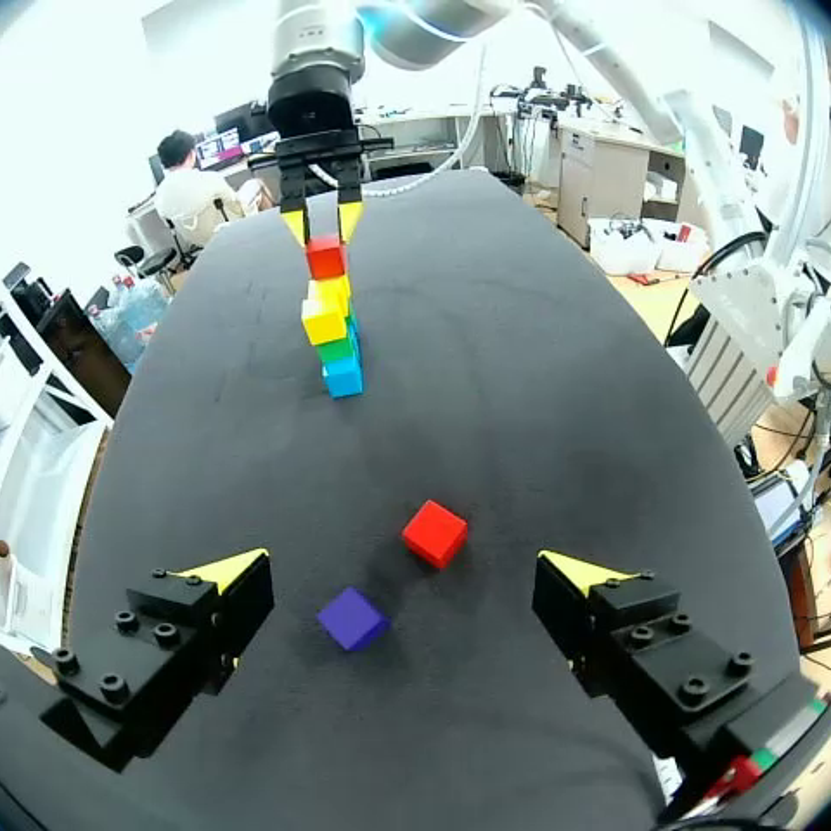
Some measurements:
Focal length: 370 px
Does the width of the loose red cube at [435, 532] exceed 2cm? yes
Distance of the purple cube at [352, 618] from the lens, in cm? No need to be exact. about 20cm
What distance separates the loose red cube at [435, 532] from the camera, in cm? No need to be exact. about 22cm
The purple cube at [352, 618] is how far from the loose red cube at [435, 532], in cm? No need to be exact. about 8cm
